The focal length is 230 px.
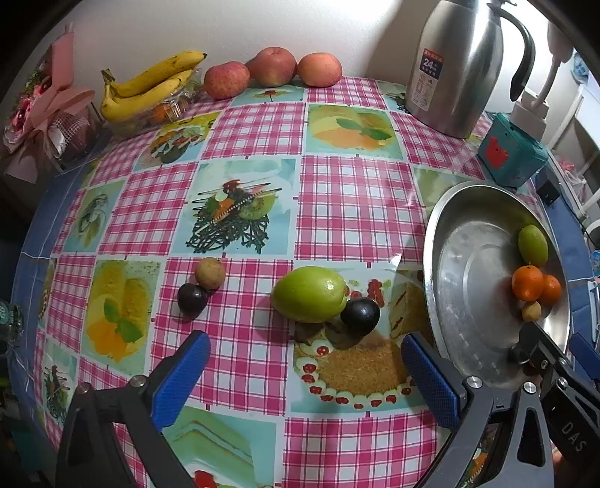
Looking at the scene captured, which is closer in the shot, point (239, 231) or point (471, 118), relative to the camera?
point (239, 231)

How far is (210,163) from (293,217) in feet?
0.422

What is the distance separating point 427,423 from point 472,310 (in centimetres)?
10.5

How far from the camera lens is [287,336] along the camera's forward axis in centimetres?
16.4

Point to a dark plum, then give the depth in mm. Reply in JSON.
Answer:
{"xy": [360, 314], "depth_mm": 149}

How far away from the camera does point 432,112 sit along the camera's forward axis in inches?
9.28

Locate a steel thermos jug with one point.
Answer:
(456,68)

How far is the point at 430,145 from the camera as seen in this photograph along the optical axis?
0.237 metres

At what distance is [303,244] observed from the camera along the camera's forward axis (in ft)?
0.625

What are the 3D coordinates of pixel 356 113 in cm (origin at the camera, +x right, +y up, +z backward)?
(7.1, 20.6, -25.9)

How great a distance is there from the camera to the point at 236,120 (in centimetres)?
26.0

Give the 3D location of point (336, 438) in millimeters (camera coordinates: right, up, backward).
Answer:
(24, -128, -133)

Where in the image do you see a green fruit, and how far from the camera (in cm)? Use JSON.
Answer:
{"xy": [309, 295], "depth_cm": 14.1}

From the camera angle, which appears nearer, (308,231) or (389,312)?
(389,312)

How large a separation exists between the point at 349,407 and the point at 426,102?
0.371 m

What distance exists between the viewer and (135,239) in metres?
0.200

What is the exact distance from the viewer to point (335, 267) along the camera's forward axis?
18.2 cm

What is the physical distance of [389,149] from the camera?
231 millimetres

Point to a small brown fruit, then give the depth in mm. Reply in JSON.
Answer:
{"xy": [210, 273], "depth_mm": 160}

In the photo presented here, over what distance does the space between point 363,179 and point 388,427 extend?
0.223 metres

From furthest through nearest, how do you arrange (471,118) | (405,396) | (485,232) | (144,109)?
(144,109), (471,118), (485,232), (405,396)

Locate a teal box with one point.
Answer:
(512, 150)
